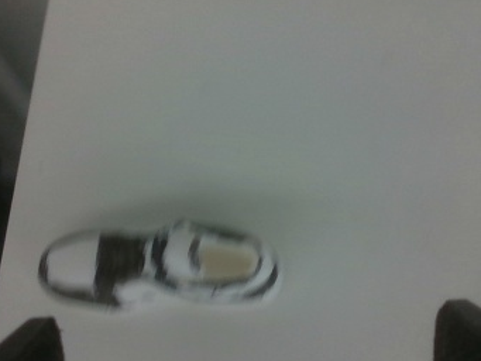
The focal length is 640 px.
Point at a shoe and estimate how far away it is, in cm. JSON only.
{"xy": [209, 262], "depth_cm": 40.4}
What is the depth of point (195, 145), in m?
0.516
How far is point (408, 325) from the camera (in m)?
0.454
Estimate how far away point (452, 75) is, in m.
0.527
